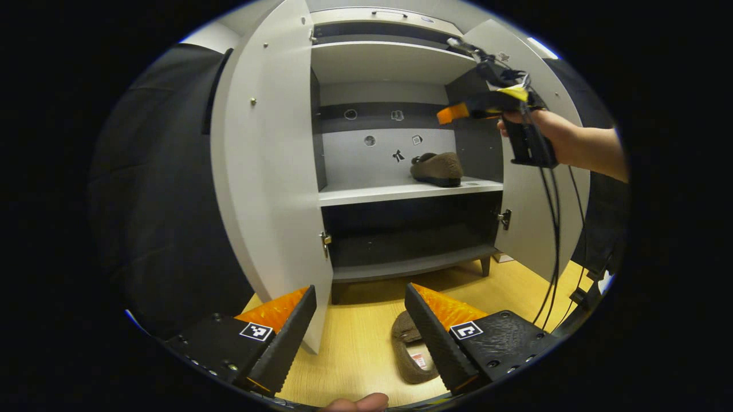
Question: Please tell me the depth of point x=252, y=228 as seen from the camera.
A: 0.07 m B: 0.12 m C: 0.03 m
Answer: B

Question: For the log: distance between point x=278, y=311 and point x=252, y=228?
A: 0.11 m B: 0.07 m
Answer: B

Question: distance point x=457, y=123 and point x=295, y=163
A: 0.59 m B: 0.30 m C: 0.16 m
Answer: A

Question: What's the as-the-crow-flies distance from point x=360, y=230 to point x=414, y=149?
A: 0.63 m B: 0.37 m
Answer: B

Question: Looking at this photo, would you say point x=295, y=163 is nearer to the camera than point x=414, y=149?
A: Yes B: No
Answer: A

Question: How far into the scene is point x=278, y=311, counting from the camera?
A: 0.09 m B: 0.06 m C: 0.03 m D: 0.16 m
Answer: A

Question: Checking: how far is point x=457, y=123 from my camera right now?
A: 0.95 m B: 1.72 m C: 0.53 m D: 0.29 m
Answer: C

